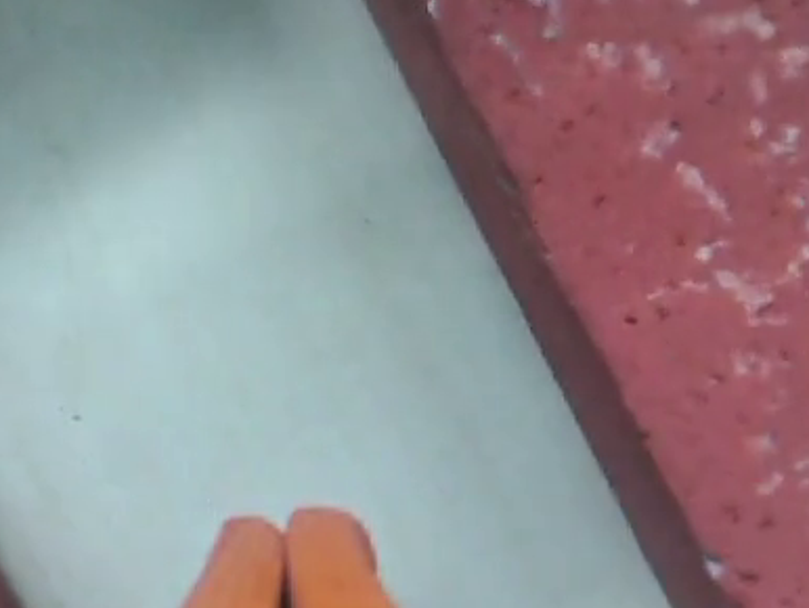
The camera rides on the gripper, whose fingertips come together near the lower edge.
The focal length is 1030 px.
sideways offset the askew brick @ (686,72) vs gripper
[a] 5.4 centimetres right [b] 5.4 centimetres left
[a]
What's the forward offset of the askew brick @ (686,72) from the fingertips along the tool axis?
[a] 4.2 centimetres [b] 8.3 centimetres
[a]
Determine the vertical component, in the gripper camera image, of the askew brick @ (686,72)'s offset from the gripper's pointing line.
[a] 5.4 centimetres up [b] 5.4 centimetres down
[a]
